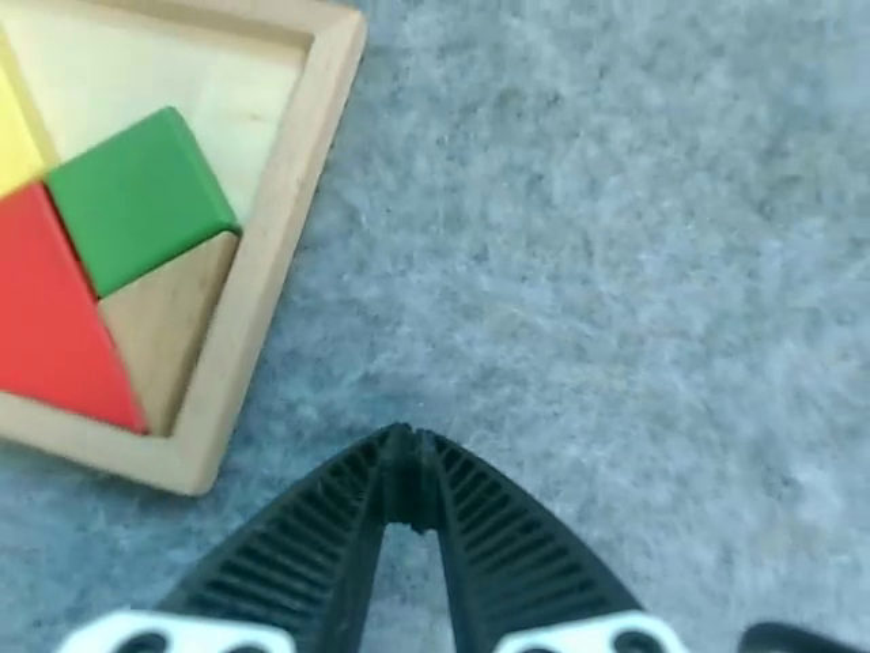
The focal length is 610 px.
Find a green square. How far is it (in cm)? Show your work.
Pixel: (140, 197)
Endpoints: (69, 233), (208, 167)
Span in the image = √((208 − 69)² + (233 − 167)²) = 154 px
Physical span ≈ 3.5 cm
Depth = focal length × physical span / span in the image = 610 × 3.5 / 154 = 13.9 cm
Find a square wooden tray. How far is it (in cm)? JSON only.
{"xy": [309, 41], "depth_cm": 15.2}
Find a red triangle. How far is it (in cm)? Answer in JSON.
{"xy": [59, 357], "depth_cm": 13.8}
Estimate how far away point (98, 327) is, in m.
0.138
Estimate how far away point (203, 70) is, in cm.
15.7
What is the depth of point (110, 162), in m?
0.144
